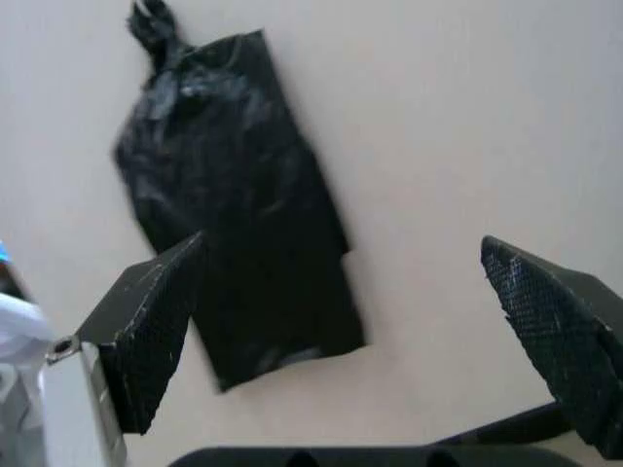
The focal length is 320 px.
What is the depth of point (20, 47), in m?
0.542
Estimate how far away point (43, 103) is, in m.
0.563
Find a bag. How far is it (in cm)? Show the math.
Location: (234, 224)
Edge pixels: (137, 220), (311, 148)
Span in pixels = √((311 - 137)² + (220 - 148)²) = 188 px
Actual span ≈ 32.2 cm
Depth = focal length × actual span / span in pixels = 320 × 32.2 / 188 = 54.8 cm
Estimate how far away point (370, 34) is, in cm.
45.6
